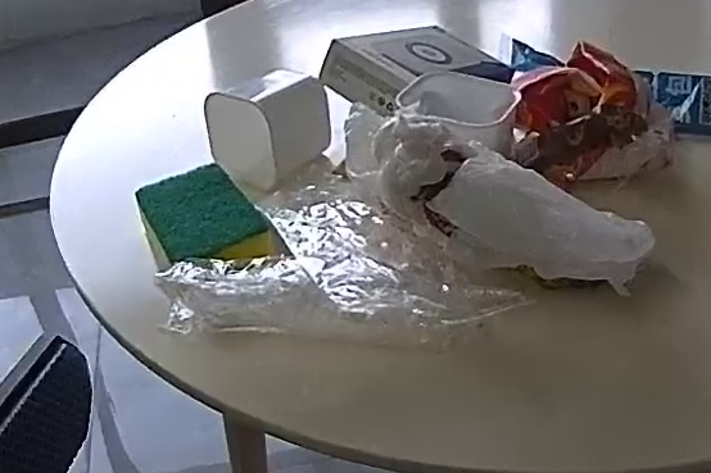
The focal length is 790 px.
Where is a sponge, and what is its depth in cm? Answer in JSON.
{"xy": [202, 218], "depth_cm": 43.7}
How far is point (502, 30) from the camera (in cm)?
72.4
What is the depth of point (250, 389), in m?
0.340
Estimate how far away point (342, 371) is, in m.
0.348
